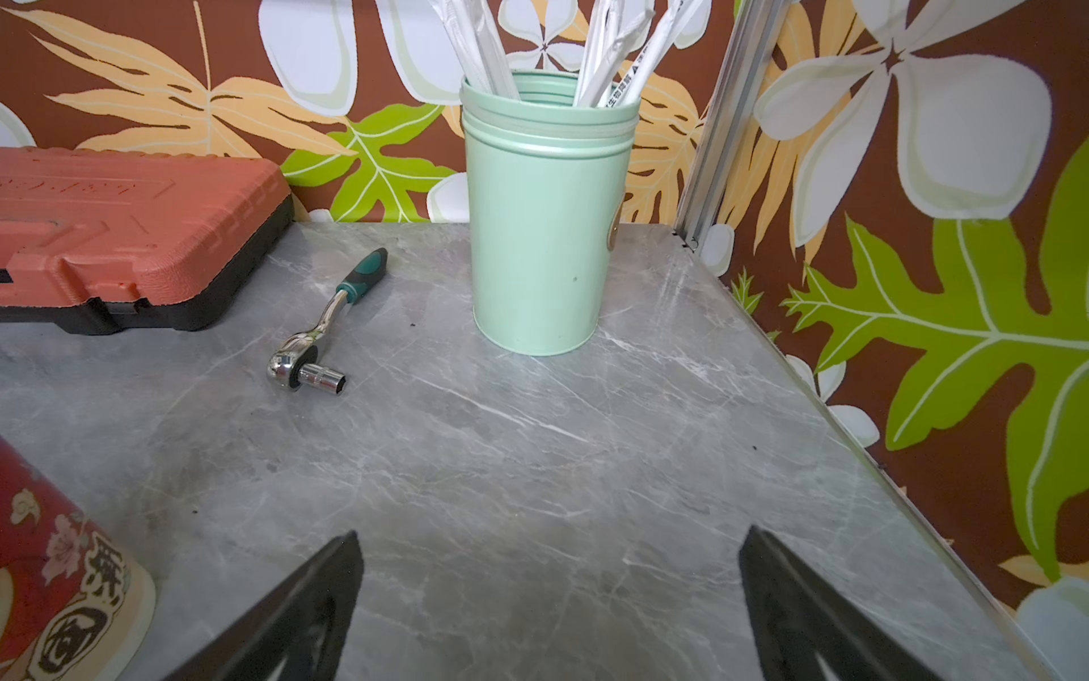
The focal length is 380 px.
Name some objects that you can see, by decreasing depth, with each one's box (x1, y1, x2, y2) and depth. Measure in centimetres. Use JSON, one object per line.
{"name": "white wrapped utensil", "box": [575, 8, 653, 107], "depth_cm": 24.6}
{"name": "white wrapped utensil", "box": [429, 0, 520, 99], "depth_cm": 21.2}
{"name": "mint green bucket", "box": [461, 71, 638, 356], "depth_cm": 20.7}
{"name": "white wrapped utensil", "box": [601, 0, 710, 107], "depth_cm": 20.7}

